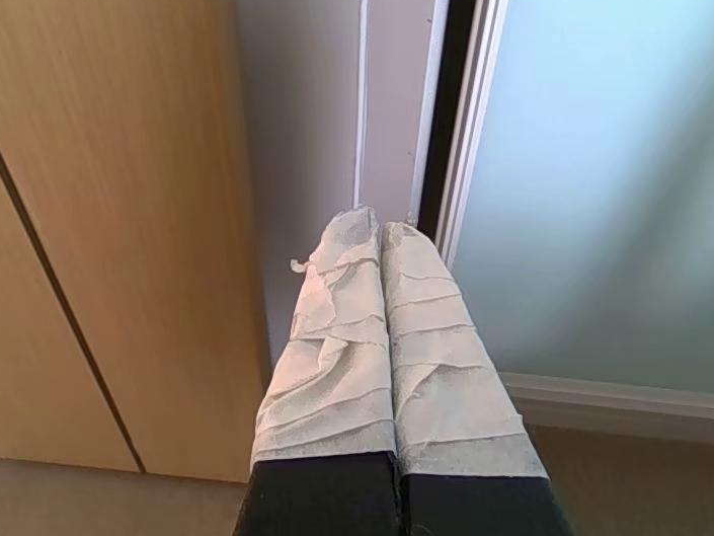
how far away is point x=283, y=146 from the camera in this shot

0.536 metres

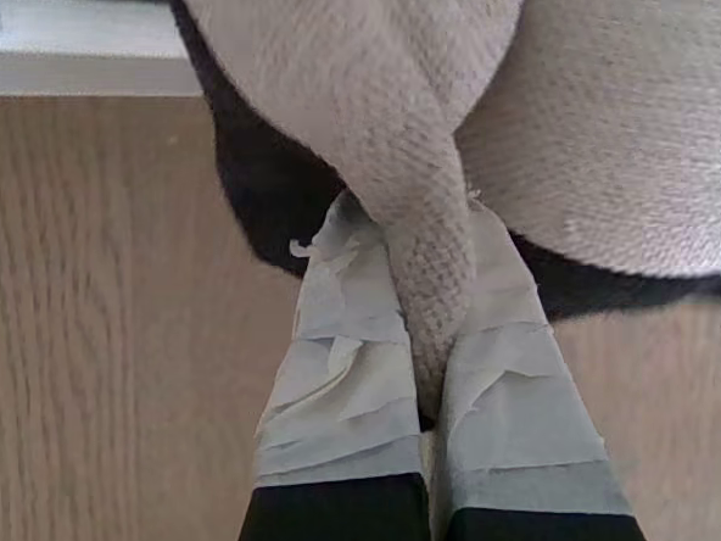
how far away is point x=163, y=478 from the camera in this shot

0.387 metres

